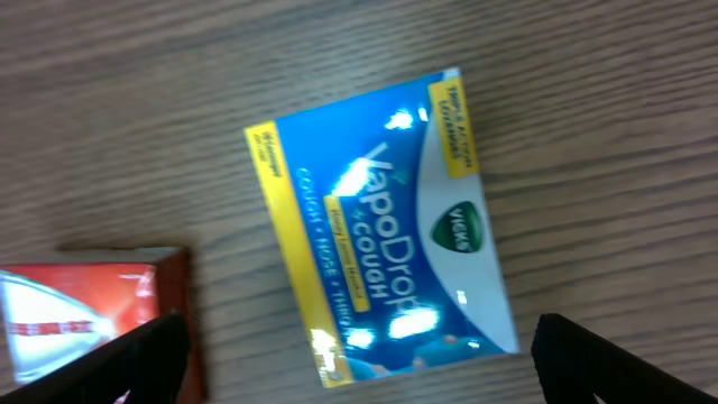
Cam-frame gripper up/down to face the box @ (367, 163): up
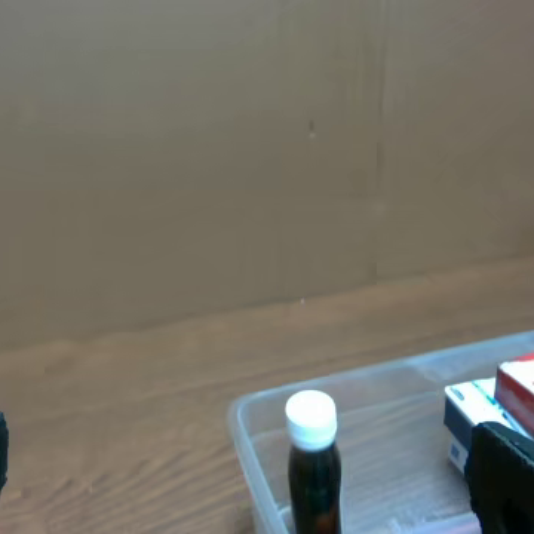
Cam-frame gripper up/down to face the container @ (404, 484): down
